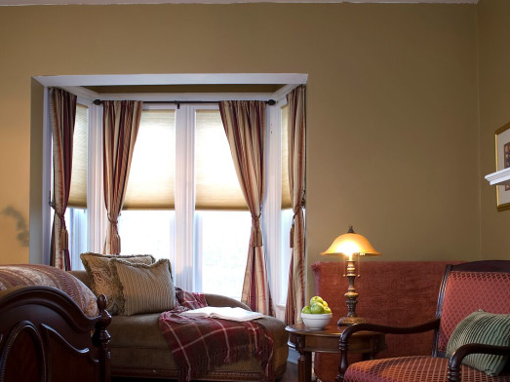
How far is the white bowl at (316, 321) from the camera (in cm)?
294.7
